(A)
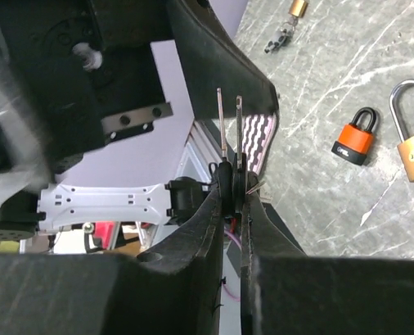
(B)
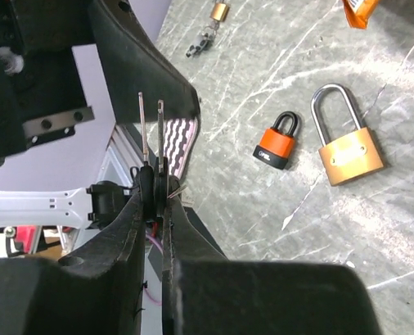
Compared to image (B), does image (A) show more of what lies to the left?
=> yes
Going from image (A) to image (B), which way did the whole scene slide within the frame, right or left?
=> left
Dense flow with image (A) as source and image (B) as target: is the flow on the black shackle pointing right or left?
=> left
